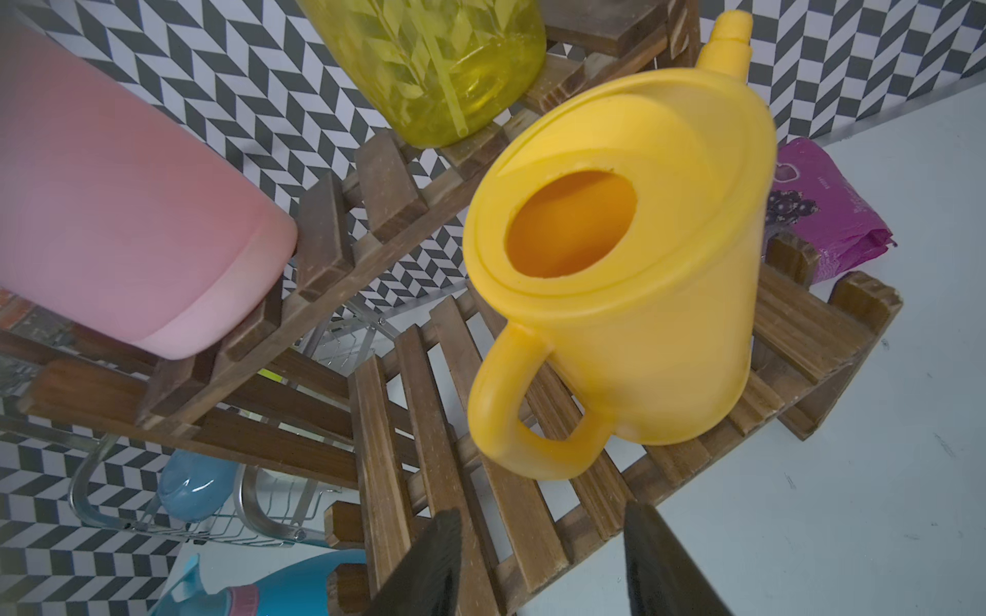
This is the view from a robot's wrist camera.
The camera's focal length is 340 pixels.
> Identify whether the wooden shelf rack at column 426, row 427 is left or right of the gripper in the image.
Left, that's it.
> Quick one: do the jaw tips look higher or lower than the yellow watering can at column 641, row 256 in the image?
In the image, the jaw tips appear lower than the yellow watering can at column 641, row 256.
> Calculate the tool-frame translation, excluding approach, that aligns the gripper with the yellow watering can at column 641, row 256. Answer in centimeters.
It's 2.7 cm to the right and 6.2 cm up in the gripper's frame.
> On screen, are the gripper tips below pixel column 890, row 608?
No.
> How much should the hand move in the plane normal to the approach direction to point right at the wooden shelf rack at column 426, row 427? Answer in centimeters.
The in-plane displacement from the gripper axis to the wooden shelf rack at column 426, row 427 amounts to 6.7 cm to the left and 8.4 cm down.
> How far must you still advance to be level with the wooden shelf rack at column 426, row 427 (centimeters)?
12.2 cm along the approach axis.
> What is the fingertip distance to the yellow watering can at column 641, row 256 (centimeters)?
7.2 cm in a straight line.
